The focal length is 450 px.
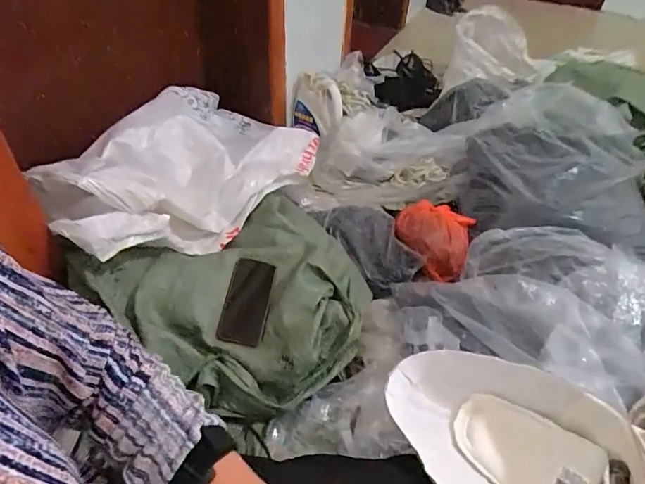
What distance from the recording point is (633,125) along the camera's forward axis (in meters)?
1.349

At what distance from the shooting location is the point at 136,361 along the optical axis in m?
0.355

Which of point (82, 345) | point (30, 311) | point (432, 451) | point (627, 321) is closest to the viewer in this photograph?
point (30, 311)

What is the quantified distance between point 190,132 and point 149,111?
0.093 m

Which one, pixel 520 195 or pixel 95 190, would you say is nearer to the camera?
pixel 95 190

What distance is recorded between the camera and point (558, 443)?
433mm

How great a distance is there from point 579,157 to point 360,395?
93.6cm

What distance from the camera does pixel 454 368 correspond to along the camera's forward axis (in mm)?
476

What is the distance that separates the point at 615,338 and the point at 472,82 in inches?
40.44

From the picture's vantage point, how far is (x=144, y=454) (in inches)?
12.97

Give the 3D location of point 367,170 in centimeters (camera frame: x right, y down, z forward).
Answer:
(13.7, -21.9, 137.9)

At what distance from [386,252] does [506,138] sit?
600mm

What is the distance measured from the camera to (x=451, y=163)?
1400 mm

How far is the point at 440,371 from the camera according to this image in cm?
48.3

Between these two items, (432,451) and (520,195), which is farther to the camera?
(520,195)

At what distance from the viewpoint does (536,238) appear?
3.350 ft

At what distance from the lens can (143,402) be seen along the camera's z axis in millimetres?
341

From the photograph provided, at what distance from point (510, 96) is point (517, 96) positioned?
3.8 centimetres

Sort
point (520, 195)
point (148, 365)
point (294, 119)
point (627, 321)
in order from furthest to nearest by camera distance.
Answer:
point (294, 119) > point (520, 195) > point (627, 321) > point (148, 365)

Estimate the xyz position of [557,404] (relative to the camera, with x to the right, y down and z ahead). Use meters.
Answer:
(0.225, 0.155, 0.430)

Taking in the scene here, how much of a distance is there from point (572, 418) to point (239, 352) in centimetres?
51.7

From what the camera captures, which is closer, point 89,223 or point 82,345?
point 82,345

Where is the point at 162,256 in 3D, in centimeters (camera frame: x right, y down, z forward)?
(-30.6, 2.8, 85.8)
